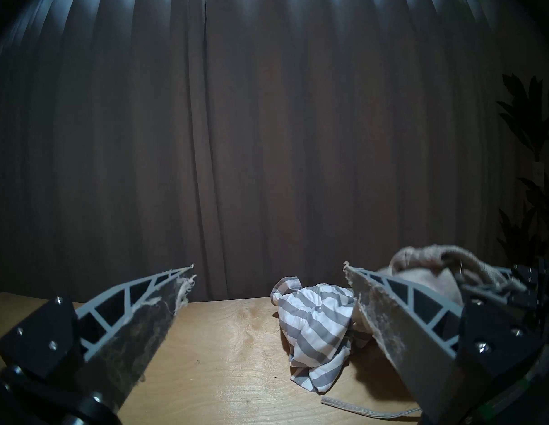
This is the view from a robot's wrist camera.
Operator: Would you say the loose strap at column 364, row 411 is behind the surface at column 356, row 332, depth-wise, from the camera's view? Write 1 for yes and 0 for no.
Robot: 0
Operator: Give me the depth of the surface at column 187, row 130. Answer in millimetres.
Robot: 910 mm or so.
Operator: Can you tell if the surface at column 181, row 359 is closer to the camera than the surface at column 311, row 17? Write 1 for yes and 0 for no.
Robot: 1
Operator: Distance of the surface at column 319, row 128 from the lens (millimetres)?
Robot: 1001 mm from the camera.
Operator: what depth is the surface at column 203, row 57 at
Answer in millimetres.
Robot: 888 mm.
